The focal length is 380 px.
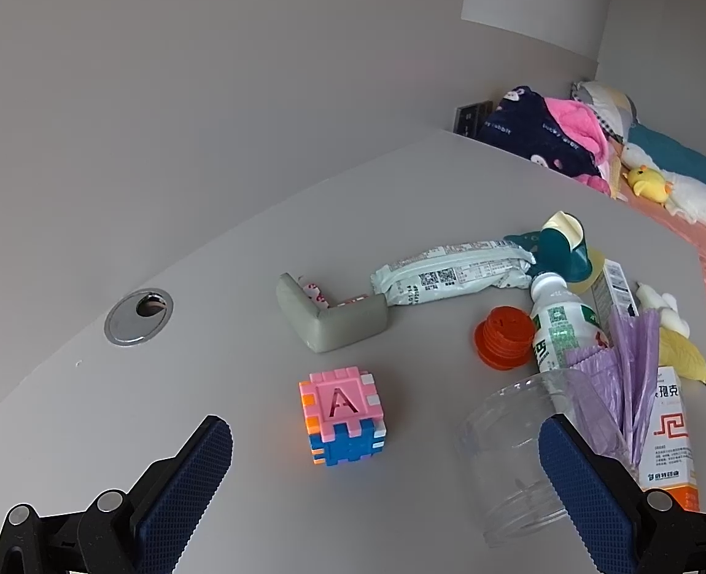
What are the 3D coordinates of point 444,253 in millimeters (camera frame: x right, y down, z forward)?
(73, -28, 299)

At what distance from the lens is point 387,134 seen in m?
0.518

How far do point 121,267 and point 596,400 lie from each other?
1.179 feet

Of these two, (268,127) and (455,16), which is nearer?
(268,127)

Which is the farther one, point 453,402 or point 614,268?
point 614,268

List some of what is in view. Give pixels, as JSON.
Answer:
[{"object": "clear plastic cup", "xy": [500, 458]}]

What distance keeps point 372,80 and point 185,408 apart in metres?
0.424

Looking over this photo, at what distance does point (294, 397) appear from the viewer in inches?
9.08

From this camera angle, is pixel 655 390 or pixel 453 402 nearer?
pixel 655 390

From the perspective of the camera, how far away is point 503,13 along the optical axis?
23.75 inches

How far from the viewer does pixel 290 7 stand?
28.6cm

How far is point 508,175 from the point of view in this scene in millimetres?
508

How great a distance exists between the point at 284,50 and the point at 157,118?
142mm

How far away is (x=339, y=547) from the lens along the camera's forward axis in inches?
6.33

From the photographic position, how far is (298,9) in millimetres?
295

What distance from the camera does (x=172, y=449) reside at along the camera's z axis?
7.79 inches

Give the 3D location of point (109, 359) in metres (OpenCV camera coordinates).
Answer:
(-0.190, 0.050, 0.246)

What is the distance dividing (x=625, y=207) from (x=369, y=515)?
1.893 ft
